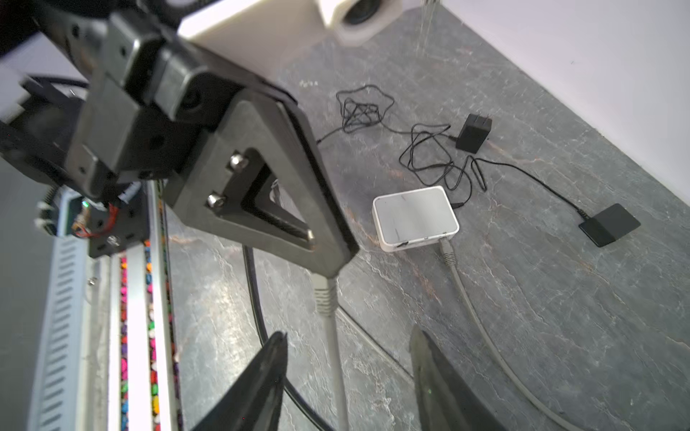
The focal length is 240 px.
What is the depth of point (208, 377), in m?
0.261
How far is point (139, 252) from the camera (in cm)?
32.8
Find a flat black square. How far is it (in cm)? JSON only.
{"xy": [609, 223], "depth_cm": 31.2}
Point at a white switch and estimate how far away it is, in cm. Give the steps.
Pixel: (415, 216)
Edges: (375, 226), (453, 210)
Size in pixels = sqrt((453 - 375)**2 + (226 - 210)**2) = 80 px
True size ~ 10.8 cm
Distance = focal length * true size / size in pixels = 240 * 10.8 / 80 = 32.4 cm
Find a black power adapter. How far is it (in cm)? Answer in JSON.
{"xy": [473, 133], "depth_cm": 37.1}
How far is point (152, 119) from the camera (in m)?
0.081
